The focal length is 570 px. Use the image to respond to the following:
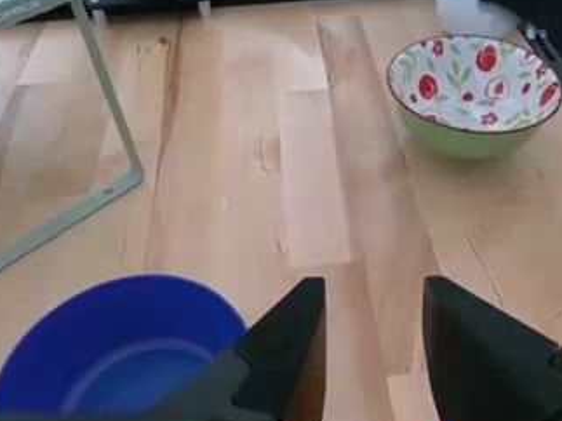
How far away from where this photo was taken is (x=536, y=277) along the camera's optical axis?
0.330m

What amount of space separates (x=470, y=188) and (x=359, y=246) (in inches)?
3.73

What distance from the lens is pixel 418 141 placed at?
423 millimetres

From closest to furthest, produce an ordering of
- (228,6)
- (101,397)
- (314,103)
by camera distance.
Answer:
1. (101,397)
2. (314,103)
3. (228,6)

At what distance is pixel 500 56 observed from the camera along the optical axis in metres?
0.416

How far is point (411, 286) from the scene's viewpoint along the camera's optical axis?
33.4cm

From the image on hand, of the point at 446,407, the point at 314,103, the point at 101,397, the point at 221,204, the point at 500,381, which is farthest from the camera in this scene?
the point at 314,103

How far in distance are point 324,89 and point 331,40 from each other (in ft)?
0.261

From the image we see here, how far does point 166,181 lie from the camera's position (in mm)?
415

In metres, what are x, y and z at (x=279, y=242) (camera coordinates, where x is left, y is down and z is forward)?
(0.000, 0.021, 0.366)

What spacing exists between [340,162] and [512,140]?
0.122m

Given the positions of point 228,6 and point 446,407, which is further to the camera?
point 228,6

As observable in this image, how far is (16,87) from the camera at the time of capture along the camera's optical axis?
516 millimetres

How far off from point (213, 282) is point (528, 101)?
0.854ft

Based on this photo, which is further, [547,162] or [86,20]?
[547,162]

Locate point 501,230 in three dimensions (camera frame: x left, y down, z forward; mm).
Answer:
(-145, 13, 358)

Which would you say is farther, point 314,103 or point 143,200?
point 314,103

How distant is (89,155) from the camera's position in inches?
17.42

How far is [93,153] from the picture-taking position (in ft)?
1.456

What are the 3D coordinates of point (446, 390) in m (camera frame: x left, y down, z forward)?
(-0.026, 0.029, 0.088)

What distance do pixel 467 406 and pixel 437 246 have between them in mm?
284

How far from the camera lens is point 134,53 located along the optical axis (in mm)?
542

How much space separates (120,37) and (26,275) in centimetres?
28.8
